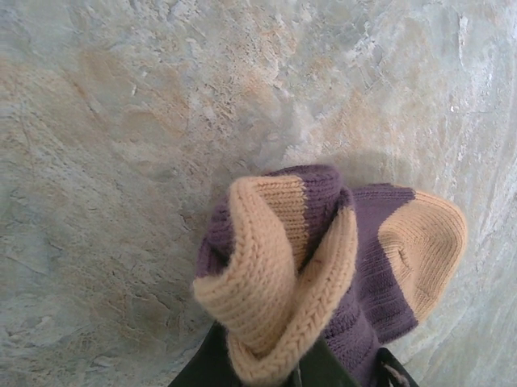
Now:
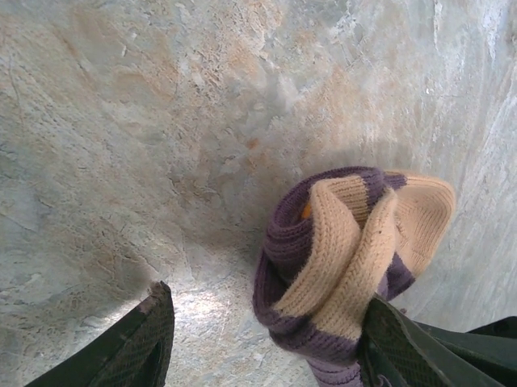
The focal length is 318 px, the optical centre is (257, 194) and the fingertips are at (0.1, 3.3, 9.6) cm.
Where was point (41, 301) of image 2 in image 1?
[52, 343]
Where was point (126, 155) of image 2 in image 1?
[136, 194]
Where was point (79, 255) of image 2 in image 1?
[89, 295]
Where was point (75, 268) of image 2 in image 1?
[85, 309]
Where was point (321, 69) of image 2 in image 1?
[338, 94]
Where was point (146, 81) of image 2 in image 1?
[157, 118]
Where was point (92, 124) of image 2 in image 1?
[102, 165]
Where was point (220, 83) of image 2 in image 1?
[232, 115]
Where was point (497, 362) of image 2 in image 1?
out of view
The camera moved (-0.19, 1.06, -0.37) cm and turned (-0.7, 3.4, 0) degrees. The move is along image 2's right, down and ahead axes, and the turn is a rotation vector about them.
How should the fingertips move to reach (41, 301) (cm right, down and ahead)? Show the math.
Match in image 1: (52, 343)
Lens distortion: small
Corrected for the turn = (52, 343) rotated by (0.7, -3.4, 0) degrees = (25, 344)
Disparity in y = 344 − 301 = 43 px
Pixels from centre = 344 − 194 = 150 px
Depth = (focal length × move down − pixels from centre × move ahead) ÷ disparity = (318 × 1.06 − 150 × (-0.37)) ÷ 43 = (337.08 − (-55.5)) ÷ 43 = 392.58 ÷ 43 = 9.1 cm
Right of the camera = (x − centre x) × depth ÷ focal length = (41 − 257) × 9.1 ÷ 318 = -6.2 cm
Down from the camera = (y − centre y) × depth ÷ focal length = (301 − 194) × 9.1 ÷ 318 = 3.1 cm
Offset = (right, down, depth) − fingertips = (-6.2, 3.1, 9.1) − (0.1, 3.3, 9.6) = (-6.3, -0.2, -0.5) cm
Between the fingers? no
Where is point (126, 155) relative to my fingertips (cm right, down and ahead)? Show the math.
Match in image 1: (136, 194)
Lens distortion: small
Corrected for the turn = (136, 194) rotated by (0.7, -3.4, 0) degrees = (114, 190)
Disparity in y = 190 − 155 = 35 px
Pixels from centre = 190 − 194 = -4 px
Depth = (focal length × move down − pixels from centre × move ahead) ÷ disparity = (318 × 1.06 − (-4) × (-0.37)) ÷ 35 = (337.08 − 1.48) ÷ 35 = 335.6 ÷ 35 = 9.6 cm
Right of the camera = (x − centre x) × depth ÷ focal length = (126 − 257) × 9.6 ÷ 318 = -4.0 cm
Down from the camera = (y − centre y) × depth ÷ focal length = (155 − 194) × 9.6 ÷ 318 = -1.2 cm
Offset = (right, down, depth) − fingertips = (-4.0, -1.2, 9.6) − (0.1, 3.3, 9.6) = (-4.1, -4.5, 0.0) cm
Between the fingers? no
